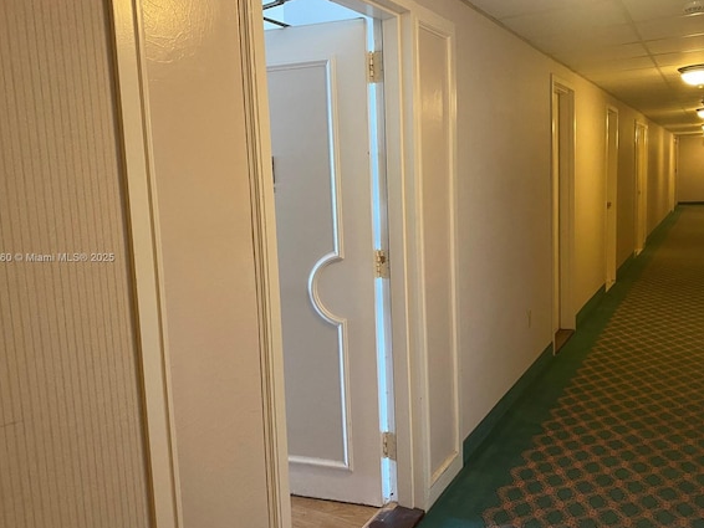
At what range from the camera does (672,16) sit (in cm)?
347

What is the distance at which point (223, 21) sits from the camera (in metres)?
1.56

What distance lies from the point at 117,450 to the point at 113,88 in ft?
2.40

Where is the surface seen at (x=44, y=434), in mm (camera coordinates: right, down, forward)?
(-560, 310, 1162)

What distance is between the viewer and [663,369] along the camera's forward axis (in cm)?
460

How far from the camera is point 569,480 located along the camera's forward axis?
9.99 feet

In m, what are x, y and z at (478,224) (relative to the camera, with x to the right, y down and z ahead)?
(0.67, -0.21, 3.37)

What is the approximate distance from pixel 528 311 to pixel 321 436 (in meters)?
2.00

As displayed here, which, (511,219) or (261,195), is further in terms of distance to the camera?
(511,219)

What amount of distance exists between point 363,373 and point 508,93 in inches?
77.1

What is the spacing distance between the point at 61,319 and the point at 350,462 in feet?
6.39

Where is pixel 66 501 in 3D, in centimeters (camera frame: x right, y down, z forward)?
(-54, 45, 121)

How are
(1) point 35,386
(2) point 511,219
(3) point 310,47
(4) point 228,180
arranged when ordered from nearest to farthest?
(1) point 35,386 < (4) point 228,180 < (3) point 310,47 < (2) point 511,219

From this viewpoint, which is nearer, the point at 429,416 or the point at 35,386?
the point at 35,386

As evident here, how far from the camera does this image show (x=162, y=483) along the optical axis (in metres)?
1.41

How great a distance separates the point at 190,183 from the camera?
148 centimetres

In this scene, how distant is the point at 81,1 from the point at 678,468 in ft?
10.6

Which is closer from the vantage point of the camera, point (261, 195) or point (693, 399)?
point (261, 195)

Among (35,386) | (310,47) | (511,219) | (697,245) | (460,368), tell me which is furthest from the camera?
(697,245)

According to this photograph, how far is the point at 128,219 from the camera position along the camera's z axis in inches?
51.1

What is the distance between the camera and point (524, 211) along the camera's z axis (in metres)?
4.15

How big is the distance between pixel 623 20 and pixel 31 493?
362cm

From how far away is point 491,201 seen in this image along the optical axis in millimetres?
3548
